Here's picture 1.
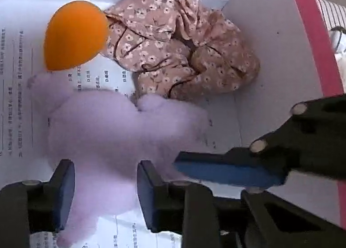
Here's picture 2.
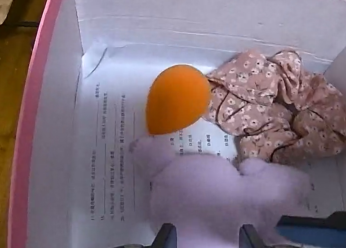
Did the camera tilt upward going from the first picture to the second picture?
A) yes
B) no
A) yes
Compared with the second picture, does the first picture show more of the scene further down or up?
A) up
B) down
B) down
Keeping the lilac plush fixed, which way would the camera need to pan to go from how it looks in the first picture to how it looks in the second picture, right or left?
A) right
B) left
B) left
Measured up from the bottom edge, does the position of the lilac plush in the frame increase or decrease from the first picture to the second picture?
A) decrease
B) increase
A) decrease
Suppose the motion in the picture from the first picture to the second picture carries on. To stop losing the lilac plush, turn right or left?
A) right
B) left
A) right
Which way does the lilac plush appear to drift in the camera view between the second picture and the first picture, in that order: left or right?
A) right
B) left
B) left
